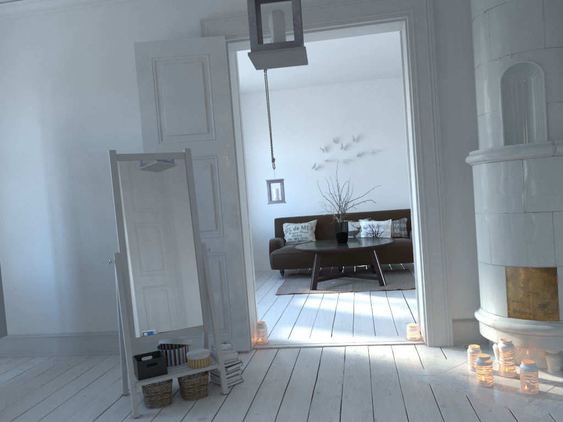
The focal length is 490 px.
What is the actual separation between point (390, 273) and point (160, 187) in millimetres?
4351

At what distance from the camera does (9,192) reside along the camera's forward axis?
3.97 metres

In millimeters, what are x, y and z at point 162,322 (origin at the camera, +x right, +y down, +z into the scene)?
(-705, 607, 2889)

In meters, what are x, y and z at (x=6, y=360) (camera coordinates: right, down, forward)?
(-2.22, 1.14, 3.94)

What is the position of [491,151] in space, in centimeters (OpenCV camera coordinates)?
(125, -41, 291)

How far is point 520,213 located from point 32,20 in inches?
151

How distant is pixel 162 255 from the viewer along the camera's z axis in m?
2.92

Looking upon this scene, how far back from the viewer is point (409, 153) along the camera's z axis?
367 centimetres

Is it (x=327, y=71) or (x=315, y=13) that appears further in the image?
(x=327, y=71)

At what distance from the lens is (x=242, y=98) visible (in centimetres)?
766

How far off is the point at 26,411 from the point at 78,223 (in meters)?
1.51

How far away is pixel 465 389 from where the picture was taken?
2.71 m

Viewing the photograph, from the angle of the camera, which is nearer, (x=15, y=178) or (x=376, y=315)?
(x=15, y=178)

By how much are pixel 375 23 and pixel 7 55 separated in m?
2.89

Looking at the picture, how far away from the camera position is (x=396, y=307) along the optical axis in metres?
4.69

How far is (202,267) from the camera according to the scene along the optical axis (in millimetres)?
3014

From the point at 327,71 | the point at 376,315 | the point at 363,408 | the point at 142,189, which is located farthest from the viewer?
the point at 327,71

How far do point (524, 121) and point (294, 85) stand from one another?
15.8 feet

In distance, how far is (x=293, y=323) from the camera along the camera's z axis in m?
4.41

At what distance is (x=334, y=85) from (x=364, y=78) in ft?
1.51

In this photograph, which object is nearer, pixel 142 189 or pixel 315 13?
pixel 142 189

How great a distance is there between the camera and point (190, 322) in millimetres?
2963

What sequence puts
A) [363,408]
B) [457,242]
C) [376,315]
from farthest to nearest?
[376,315]
[457,242]
[363,408]
